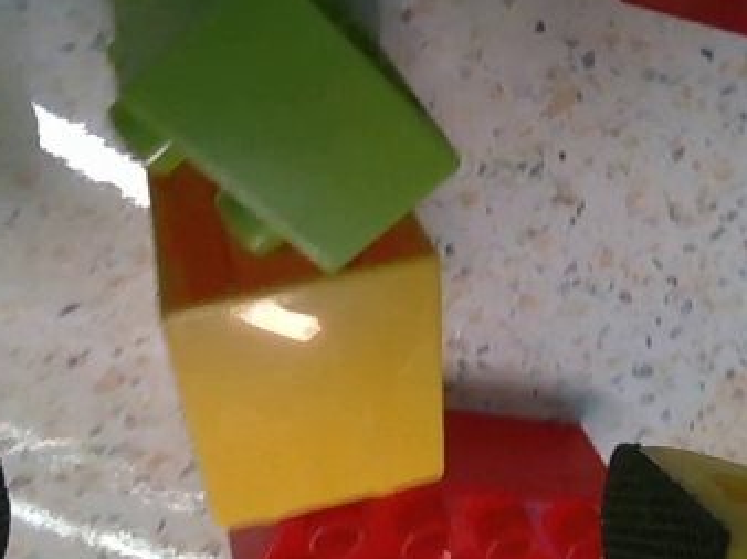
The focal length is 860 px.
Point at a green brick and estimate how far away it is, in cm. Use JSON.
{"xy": [281, 96], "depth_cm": 8.1}
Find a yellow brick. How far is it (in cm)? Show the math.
Location: (303, 396)
Edges: (168, 355), (441, 331)
Size in pixels = √((441 − 168)² + (355 − 331)²) = 274 px
Real size ≈ 3.2 cm
Distance = focal length × real size / size in pixels = 860 × 3.2 / 274 = 10.0 cm
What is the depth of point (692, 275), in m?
0.150
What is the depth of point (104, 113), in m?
0.113
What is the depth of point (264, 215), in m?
0.088
